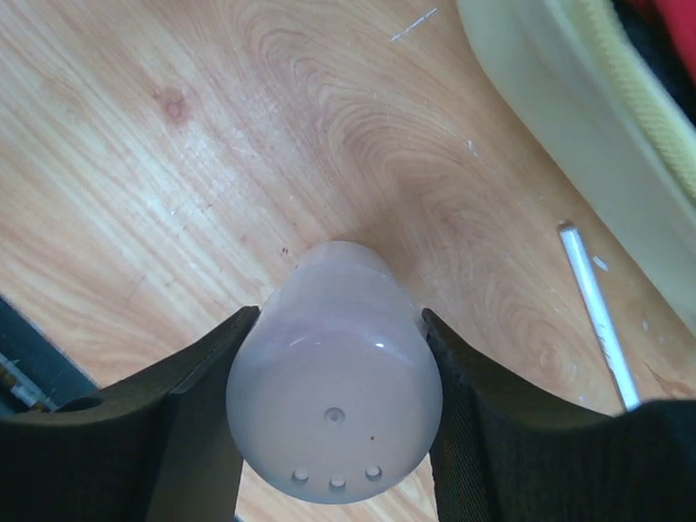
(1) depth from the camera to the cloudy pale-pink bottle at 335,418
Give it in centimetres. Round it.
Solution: 10 cm
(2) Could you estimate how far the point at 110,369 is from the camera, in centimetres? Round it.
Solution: 22 cm
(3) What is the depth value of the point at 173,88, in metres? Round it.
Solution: 0.19 m
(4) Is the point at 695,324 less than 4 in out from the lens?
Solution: no
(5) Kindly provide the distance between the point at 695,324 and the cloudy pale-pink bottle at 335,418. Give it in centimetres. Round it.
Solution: 13 cm
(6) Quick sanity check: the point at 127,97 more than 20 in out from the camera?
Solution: no
